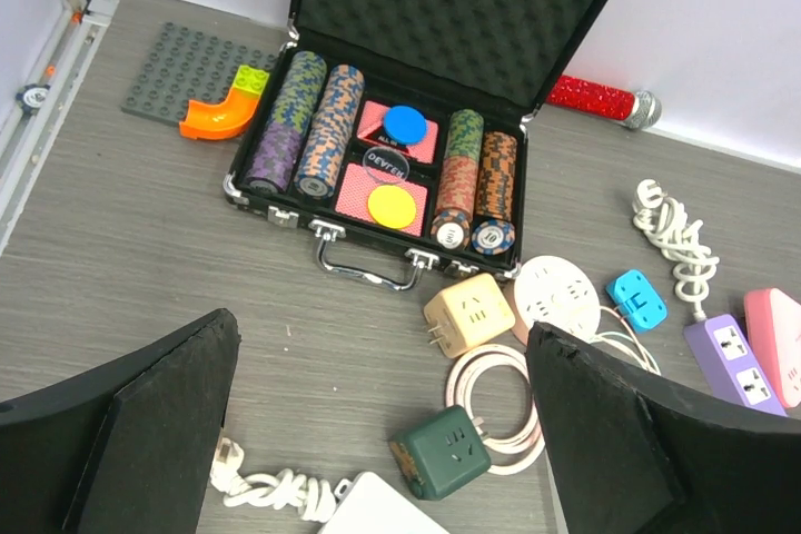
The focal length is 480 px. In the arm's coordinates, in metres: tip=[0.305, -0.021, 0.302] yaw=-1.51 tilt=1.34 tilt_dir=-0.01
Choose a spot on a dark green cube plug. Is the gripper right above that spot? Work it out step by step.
Dark green cube plug: pixel (439, 451)
Going straight down, the gripper lands at: (296, 437)
Gap right in the image: about 0.106 m
Gap up in the image: about -0.013 m
Image right, in the arm's axes = (cos(yaw), sin(yaw)) = (cos(-1.51), sin(-1.51)) = (0.061, -0.998)
Image up, in the arm's axes = (-sin(yaw), cos(yaw)) = (0.998, 0.061)
Move = gap right * image right + gap up * image up = 0.106 * (0.061, -0.998) + (-0.013) * (0.998, 0.061) = (-0.007, -0.107) m
Goal = tip + move = (0.305, -0.021) + (-0.007, -0.107) = (0.298, -0.128) m
Length of the move = sqrt((-0.007)^2 + (-0.107)^2) = 0.107 m
Lined up (within 0.02 m)? 0.107 >= 0.02, so no
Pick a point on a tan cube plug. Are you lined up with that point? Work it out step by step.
Tan cube plug: pixel (470, 316)
Going straight down, the gripper lands at: (296, 437)
Gap right in the image: about 0.139 m
Gap up in the image: about 0.100 m
Image right, in the arm's axes = (cos(yaw), sin(yaw)) = (cos(-1.51), sin(-1.51)) = (0.061, -0.998)
Image up, in the arm's axes = (-sin(yaw), cos(yaw)) = (0.998, 0.061)
Move = gap right * image right + gap up * image up = 0.139 * (0.061, -0.998) + 0.100 * (0.998, 0.061) = (0.108, -0.133) m
Goal = tip + move = (0.305, -0.021) + (0.108, -0.133) = (0.413, -0.154) m
Length of the move = sqrt(0.108^2 + (-0.133)^2) = 0.171 m
Lined up (within 0.02 m)? 0.171 >= 0.02, so no
